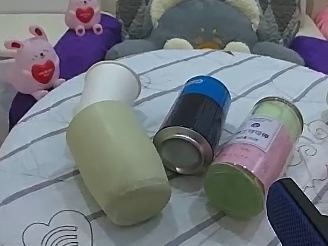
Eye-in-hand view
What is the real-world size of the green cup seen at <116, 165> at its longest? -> It comes to about 0.119 m.
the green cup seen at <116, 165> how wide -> I'd put it at 0.071 m.
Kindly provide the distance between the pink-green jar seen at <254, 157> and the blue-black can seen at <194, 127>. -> Roughly 0.067 m in a straight line.
